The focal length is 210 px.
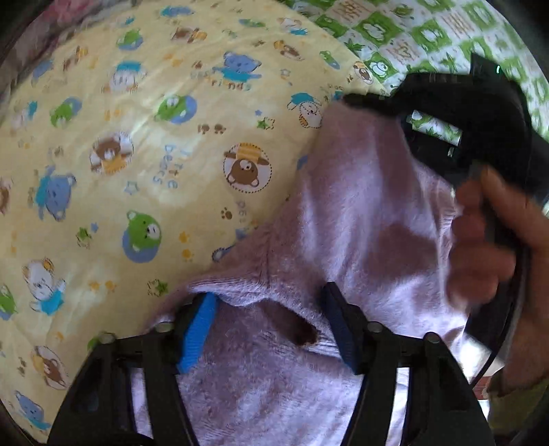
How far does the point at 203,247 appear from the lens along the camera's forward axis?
10.6 centimetres

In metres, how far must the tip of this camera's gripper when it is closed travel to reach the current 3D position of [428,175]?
0.161

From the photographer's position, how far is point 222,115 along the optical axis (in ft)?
0.370

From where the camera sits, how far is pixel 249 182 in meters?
0.118

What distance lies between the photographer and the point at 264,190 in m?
0.120

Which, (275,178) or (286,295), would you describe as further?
(275,178)

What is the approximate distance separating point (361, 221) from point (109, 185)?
151 mm

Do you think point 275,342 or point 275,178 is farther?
point 275,178

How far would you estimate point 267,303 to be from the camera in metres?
0.104

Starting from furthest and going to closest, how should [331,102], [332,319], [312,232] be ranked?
[331,102], [312,232], [332,319]

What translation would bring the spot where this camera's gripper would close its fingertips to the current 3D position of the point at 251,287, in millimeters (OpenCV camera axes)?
(-8, -9, -37)

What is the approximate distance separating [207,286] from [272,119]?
10.7 cm

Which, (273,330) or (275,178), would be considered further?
(275,178)

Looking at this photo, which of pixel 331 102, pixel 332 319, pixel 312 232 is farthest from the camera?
pixel 331 102

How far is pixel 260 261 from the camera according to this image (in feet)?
0.332

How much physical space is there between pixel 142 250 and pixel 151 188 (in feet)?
0.108

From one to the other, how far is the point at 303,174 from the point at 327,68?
0.403 feet

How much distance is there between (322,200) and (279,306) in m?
0.063

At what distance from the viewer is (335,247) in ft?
0.373

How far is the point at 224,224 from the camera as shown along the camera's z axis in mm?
111

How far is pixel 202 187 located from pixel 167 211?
0.023 m

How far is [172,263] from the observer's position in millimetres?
99

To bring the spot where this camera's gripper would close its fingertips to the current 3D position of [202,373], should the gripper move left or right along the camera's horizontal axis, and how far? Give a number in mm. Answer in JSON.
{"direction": "left", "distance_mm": 35}

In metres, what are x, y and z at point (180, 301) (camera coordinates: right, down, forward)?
(-0.042, 0.033, 0.089)

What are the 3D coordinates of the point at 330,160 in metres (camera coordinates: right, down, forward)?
(0.038, -0.044, 0.125)

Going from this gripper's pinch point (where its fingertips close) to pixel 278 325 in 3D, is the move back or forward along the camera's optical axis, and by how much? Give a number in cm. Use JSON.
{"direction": "back", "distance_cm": 2.9}

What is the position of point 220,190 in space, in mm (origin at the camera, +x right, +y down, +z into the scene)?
(-27, -21, 111)
